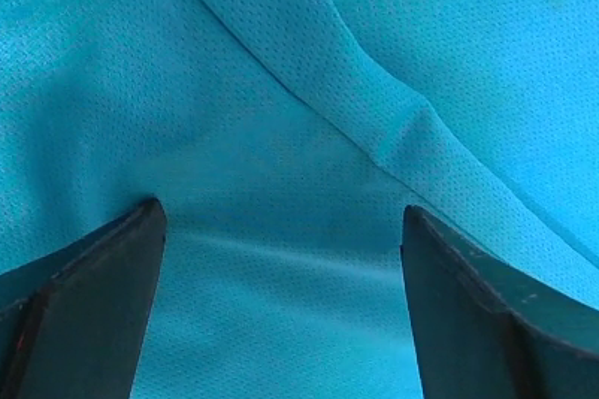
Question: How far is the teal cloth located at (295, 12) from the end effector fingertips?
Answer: 5.1 centimeters, roughly.

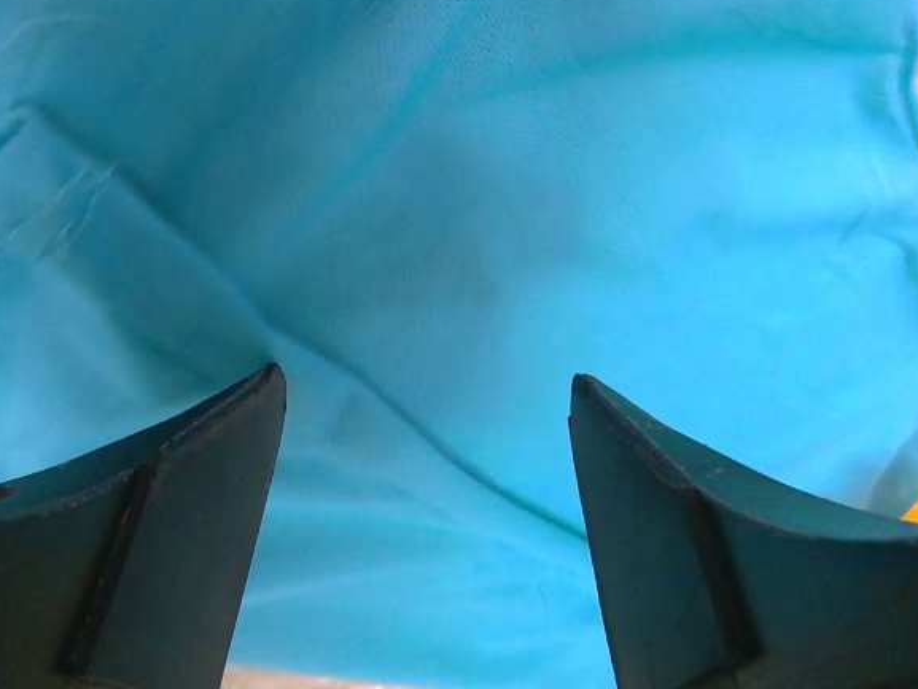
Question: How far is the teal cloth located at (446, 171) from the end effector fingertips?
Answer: 5.4 centimeters, roughly.

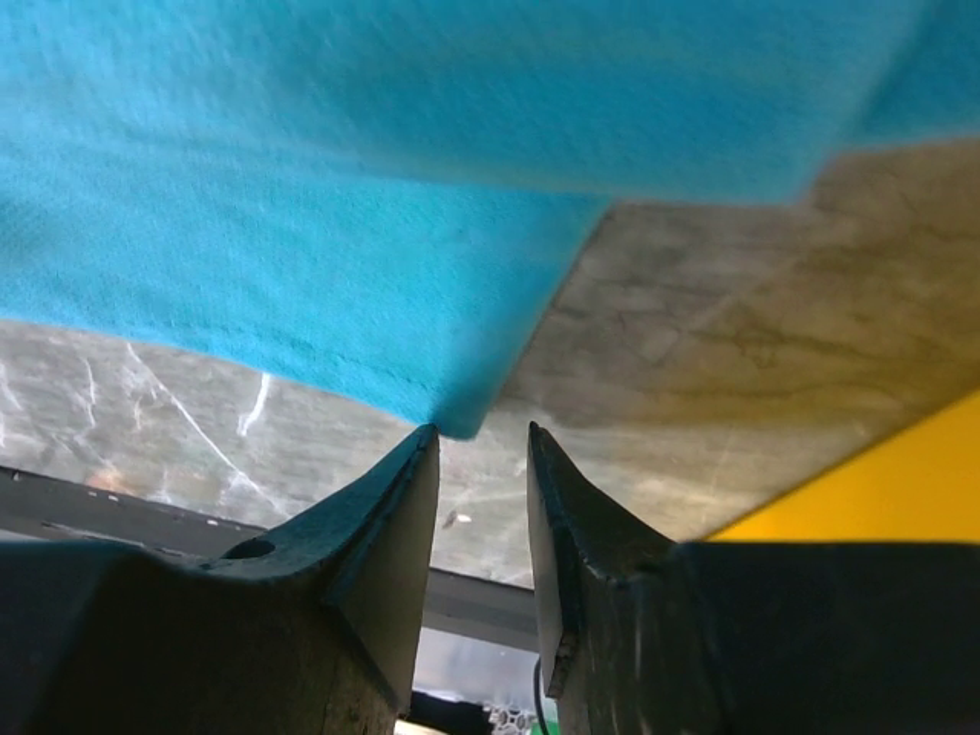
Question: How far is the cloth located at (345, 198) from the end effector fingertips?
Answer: 6.8 centimeters, roughly.

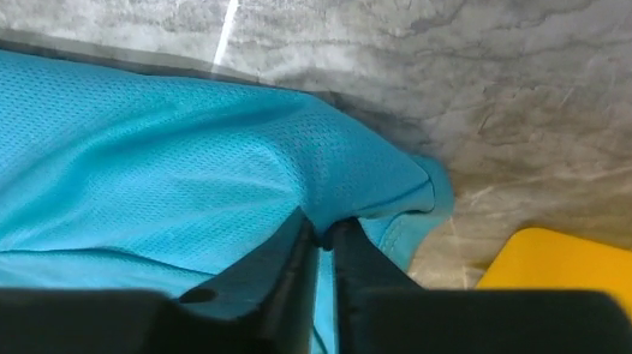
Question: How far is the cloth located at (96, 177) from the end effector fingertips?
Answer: 7.6 centimeters, roughly.

